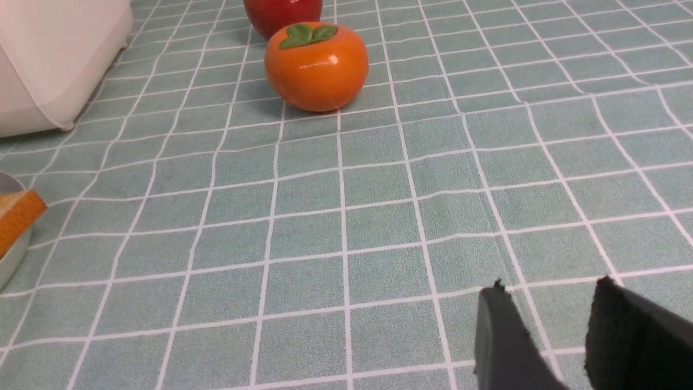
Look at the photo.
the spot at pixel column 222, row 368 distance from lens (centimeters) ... 25.2
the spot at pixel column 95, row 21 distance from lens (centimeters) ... 47.9
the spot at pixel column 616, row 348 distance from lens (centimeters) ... 9.5
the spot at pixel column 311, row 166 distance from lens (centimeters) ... 36.2
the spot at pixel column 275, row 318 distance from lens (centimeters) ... 27.0
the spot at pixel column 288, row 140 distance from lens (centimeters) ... 39.5
